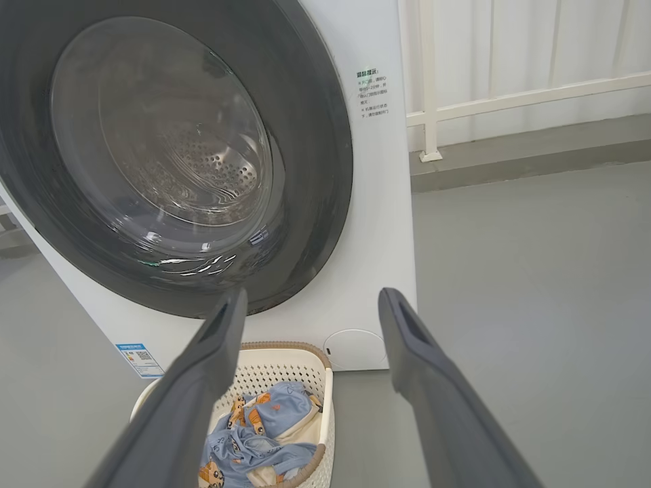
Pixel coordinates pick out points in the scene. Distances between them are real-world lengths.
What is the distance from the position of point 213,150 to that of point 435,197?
0.789m

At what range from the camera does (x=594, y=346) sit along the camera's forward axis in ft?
1.780

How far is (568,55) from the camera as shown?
0.948m

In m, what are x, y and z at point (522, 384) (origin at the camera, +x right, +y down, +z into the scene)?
(0.293, 0.210, 0.516)

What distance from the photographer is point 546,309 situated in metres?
0.619

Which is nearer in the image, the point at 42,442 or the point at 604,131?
the point at 42,442

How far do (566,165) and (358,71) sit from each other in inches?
37.66

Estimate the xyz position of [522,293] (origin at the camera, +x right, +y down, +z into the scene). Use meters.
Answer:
(0.374, 0.093, 0.661)

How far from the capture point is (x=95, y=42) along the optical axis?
309 millimetres

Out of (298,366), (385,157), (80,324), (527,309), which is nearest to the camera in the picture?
(385,157)

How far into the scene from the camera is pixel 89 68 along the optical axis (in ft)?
1.067

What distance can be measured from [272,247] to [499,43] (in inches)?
37.80

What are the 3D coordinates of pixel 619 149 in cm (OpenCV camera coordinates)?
(83.0, -26.8, 97.2)

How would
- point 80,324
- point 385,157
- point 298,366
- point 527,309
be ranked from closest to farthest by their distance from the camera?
point 385,157 → point 298,366 → point 527,309 → point 80,324

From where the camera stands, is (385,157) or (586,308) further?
(586,308)

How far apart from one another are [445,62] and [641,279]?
2.381ft

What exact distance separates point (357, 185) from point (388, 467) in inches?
14.89

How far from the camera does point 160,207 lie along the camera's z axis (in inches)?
17.05

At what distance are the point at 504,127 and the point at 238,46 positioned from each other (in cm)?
110.4

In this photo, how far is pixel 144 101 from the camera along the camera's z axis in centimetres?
35.8

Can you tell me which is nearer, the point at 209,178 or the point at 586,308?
the point at 209,178

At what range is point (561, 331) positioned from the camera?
0.577 m

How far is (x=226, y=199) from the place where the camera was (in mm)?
422
